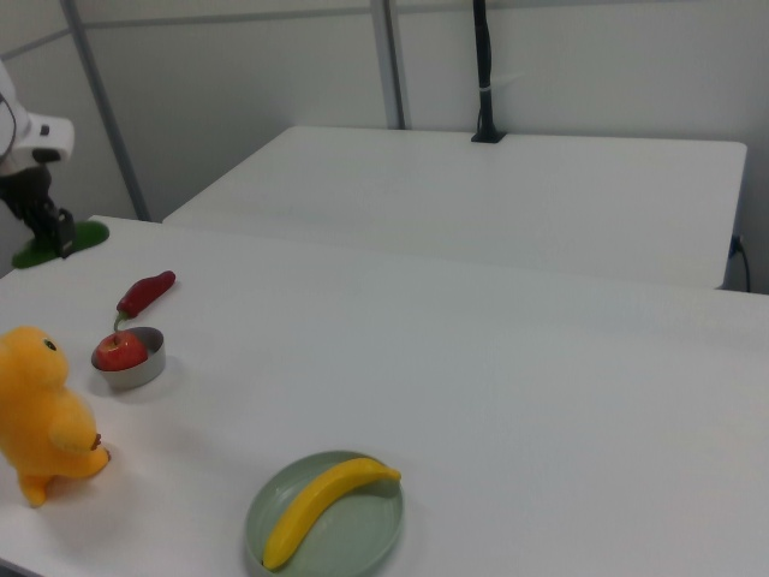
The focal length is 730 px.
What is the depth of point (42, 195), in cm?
100.1
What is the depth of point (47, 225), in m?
1.04
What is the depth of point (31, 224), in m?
1.08
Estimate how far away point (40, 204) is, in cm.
100.5
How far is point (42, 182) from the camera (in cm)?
99.4
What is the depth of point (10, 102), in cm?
89.7
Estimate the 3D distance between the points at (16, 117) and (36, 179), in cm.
9.6
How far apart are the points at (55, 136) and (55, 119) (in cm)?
3.7
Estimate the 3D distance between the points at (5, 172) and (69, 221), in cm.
11.1
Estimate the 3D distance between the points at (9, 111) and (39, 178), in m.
0.14
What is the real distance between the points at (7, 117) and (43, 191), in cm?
15.8
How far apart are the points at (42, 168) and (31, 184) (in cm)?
2.7
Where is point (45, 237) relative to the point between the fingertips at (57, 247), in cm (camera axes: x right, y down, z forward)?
-1.9, -1.5, 0.2
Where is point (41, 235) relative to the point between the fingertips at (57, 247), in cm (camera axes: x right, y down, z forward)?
-2.1, -1.8, -0.6
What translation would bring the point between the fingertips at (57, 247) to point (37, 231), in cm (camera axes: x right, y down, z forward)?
-2.3, -2.3, -1.4
